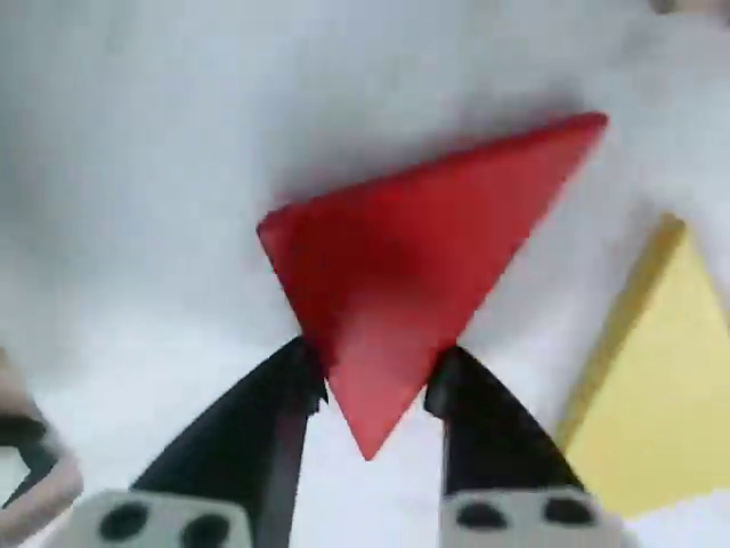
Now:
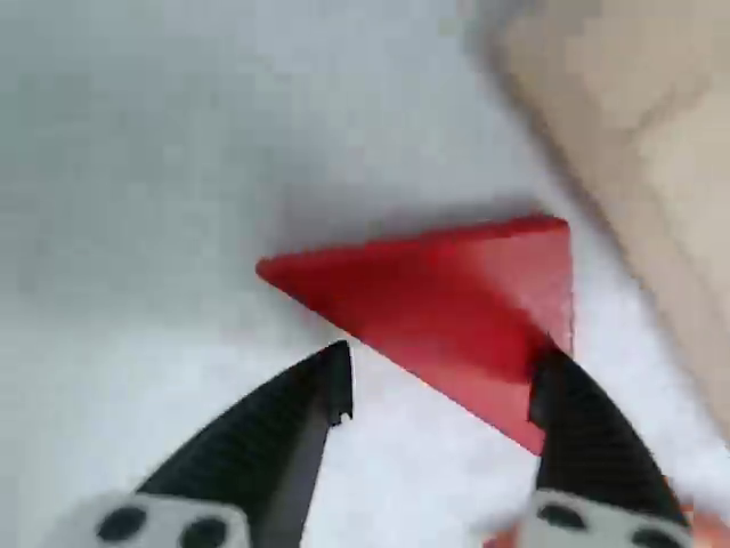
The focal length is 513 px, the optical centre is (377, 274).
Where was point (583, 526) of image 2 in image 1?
on the gripper
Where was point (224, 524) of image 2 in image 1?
on the gripper
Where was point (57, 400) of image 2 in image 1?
out of view
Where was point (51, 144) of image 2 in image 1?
out of view
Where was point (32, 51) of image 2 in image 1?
out of view
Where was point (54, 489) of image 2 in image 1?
[167, 16]
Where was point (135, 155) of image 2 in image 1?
out of view
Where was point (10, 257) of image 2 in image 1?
out of view
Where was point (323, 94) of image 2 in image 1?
out of view
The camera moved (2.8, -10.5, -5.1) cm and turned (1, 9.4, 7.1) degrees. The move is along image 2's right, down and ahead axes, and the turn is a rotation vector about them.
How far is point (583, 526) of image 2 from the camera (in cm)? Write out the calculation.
In image 1: it moves with the camera, so can't triangulate
Depth by eye ≈ 7.0 cm
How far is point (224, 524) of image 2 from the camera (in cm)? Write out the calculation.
In image 1: it moves with the camera, so can't triangulate
Depth by eye ≈ 7.3 cm
